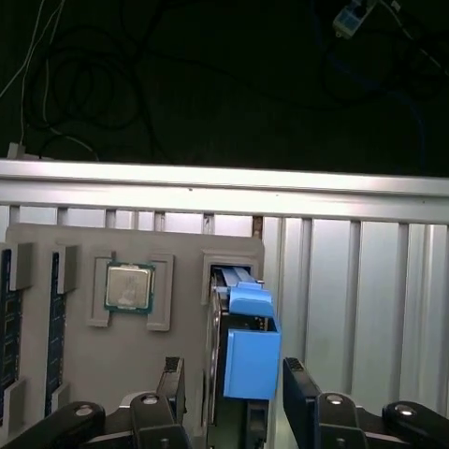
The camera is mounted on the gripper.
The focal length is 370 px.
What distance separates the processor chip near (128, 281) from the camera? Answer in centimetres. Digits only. 28.3
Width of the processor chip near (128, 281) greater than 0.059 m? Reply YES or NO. NO
